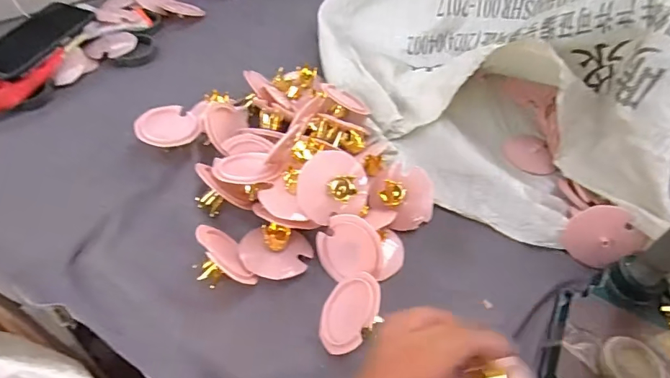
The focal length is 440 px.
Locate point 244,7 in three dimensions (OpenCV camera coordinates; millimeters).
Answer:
(-172, -344, 830)

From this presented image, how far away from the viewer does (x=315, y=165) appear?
43.9 cm

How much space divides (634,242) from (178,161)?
1.738 feet

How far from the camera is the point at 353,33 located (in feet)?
2.491

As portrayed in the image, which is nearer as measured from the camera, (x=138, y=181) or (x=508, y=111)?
(x=138, y=181)

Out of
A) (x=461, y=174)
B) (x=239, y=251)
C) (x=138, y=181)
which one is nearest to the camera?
(x=239, y=251)

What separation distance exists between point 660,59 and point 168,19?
73.1cm

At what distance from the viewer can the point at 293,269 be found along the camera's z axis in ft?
1.482

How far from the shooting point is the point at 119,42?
682 mm

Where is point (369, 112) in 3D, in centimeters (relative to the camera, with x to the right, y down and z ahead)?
(4.8, -10.7, 61.3)

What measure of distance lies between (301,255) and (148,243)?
0.163m

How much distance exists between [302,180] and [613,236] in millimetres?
352

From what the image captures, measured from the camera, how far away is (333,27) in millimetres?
759

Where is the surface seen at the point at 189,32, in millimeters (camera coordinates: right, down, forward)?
(-248, -268, 746)

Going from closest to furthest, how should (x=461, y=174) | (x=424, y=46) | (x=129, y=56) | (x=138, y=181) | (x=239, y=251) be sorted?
1. (x=239, y=251)
2. (x=138, y=181)
3. (x=461, y=174)
4. (x=129, y=56)
5. (x=424, y=46)

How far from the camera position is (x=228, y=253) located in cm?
43.5

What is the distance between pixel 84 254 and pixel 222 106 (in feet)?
0.754

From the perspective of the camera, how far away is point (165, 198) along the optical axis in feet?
1.639

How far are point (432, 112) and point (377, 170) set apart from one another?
0.485ft

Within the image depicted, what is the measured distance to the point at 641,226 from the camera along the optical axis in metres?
0.469

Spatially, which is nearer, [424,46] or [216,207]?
[216,207]

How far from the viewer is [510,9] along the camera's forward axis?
69.2cm

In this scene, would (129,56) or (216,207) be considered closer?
(216,207)
